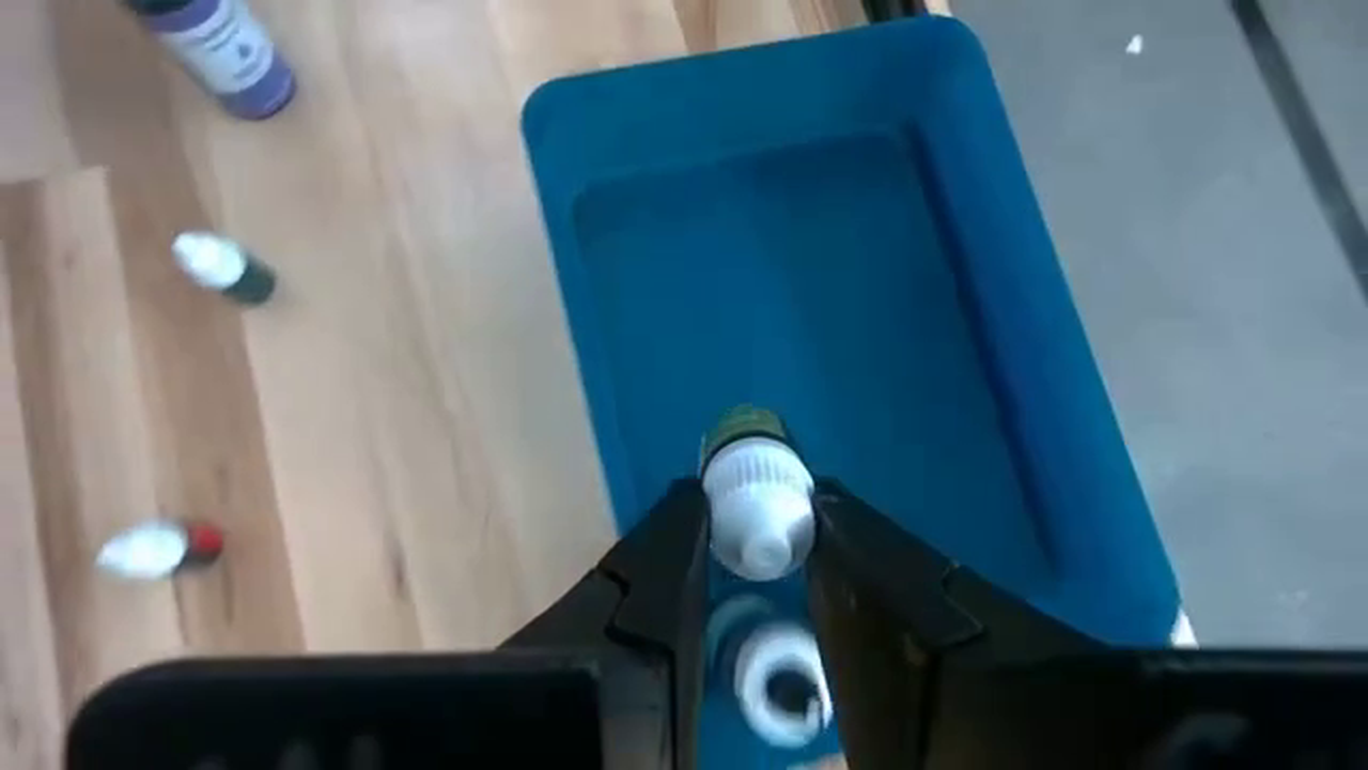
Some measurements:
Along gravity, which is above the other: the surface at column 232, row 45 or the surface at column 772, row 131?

The surface at column 232, row 45 is higher.

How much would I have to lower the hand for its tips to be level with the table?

The tips are 7.5 inches up.

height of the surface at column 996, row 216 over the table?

It's 1.7 inches up.

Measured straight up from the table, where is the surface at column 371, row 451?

It's 0.0 inches up.

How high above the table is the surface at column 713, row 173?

Its height is 0.0 inches.

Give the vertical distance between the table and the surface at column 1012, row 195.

Its height is 2.2 inches.

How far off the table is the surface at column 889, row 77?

Its height is 1.6 inches.

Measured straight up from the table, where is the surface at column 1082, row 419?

It's 2.0 inches up.

